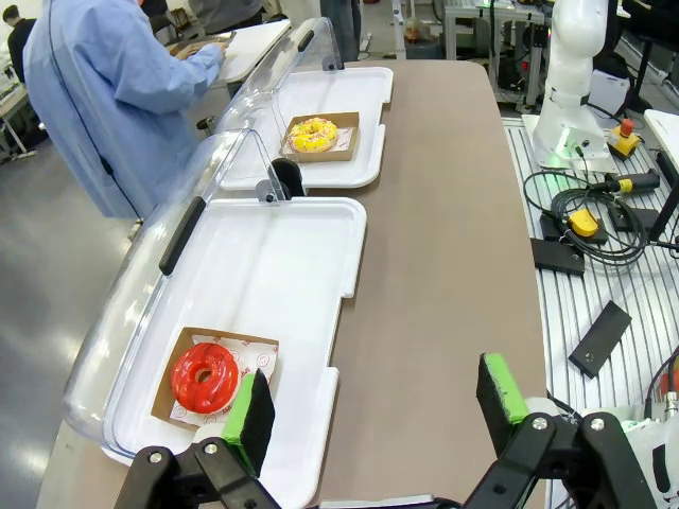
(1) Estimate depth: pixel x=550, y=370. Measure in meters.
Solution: 0.580 meters
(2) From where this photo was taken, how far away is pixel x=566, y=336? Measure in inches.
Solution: 24.4 inches
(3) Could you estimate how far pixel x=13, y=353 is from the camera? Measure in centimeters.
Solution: 149.4 centimeters
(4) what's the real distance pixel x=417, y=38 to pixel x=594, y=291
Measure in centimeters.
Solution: 250.6 centimeters
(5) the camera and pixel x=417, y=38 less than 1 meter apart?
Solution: no
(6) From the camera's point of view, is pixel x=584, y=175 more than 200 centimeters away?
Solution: no
